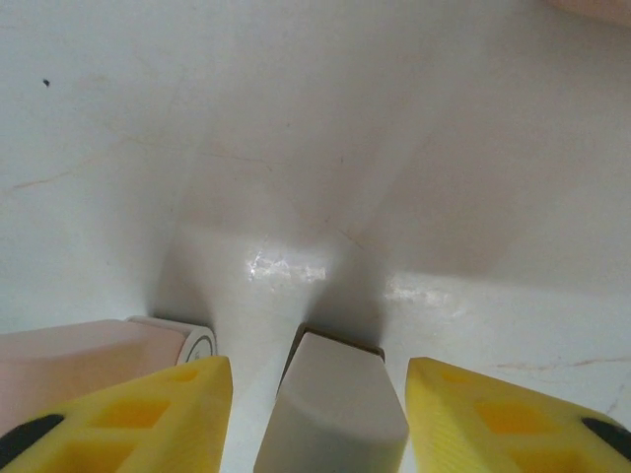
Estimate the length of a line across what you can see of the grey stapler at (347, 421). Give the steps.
Physical size: about 2.5 cm
Edge pixels: (276, 398), (407, 440)
Size in pixels = sqrt((407 - 276)^2 + (440 - 398)^2) = 138 px
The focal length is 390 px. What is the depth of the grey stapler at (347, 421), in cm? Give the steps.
Distance = focal length * physical size / size in pixels = 390 * 2.5 / 138 = 7.1 cm
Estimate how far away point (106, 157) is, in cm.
11.8
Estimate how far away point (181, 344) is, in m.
0.117
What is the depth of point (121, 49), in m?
0.104
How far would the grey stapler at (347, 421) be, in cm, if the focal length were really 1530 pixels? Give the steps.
Distance = focal length * physical size / size in pixels = 1530 * 2.5 / 138 = 27.7 cm
